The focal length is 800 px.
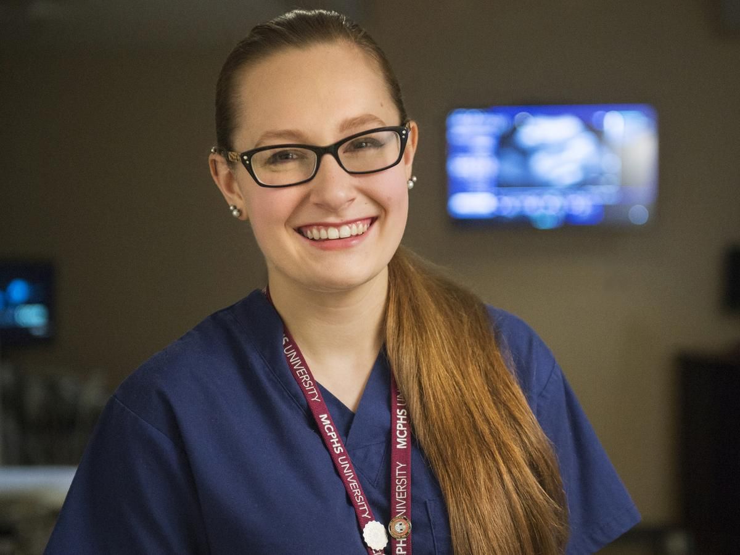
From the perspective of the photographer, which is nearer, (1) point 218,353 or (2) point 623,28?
(1) point 218,353

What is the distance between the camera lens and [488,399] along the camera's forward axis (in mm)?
1266

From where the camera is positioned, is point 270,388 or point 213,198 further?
point 213,198

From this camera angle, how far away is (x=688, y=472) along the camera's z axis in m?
3.81

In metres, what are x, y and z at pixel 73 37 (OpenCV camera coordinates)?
(-1.57, -1.26, 4.22)

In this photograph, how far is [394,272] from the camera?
1.38 m

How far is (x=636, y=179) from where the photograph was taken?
389cm

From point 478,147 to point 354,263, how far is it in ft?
9.43

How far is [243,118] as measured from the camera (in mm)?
1184

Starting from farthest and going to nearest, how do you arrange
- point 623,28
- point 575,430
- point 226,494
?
point 623,28, point 575,430, point 226,494

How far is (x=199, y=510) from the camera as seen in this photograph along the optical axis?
116 centimetres

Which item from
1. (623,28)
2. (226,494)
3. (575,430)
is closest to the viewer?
(226,494)

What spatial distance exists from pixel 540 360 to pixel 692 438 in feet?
9.18

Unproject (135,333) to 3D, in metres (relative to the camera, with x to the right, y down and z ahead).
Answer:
(-1.26, 0.30, 4.32)

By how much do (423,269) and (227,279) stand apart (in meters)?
2.95

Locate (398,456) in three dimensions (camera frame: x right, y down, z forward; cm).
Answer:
(4, 27, 121)

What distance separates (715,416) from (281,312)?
287cm

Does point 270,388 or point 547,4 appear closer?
point 270,388

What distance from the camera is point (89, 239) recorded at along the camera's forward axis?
14.2 feet

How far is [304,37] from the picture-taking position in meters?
1.20

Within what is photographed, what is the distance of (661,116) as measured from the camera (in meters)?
4.00

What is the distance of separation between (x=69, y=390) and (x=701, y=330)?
3.09 meters

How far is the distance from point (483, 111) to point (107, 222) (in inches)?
81.6
